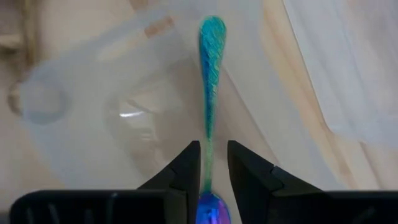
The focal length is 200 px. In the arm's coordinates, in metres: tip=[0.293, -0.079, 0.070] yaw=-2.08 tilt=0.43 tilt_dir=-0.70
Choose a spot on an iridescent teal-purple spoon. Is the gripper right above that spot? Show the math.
Iridescent teal-purple spoon: at (210, 56)
Spot straight below the gripper: (201, 139)
Gap right in the picture ~ 0.001 m
Gap up in the picture ~ 0.062 m
Picture right, in the arm's axes = (cos(yaw), sin(yaw)) = (cos(-2.08), sin(-2.08)) = (-0.487, -0.873)
Picture up, in the arm's axes = (-sin(yaw), cos(yaw)) = (0.873, -0.487)
Move = gap right * picture right + gap up * picture up = 0.001 * (-0.487, -0.873) + 0.062 * (0.873, -0.487) = (0.054, -0.031) m
Goal = tip + move = (0.293, -0.079) + (0.054, -0.031) = (0.347, -0.110) m
Length of the move = sqrt(0.054**2 + (-0.031)**2) = 0.062 m
Lined up (within 0.02 m)? 0.062 >= 0.02, so no
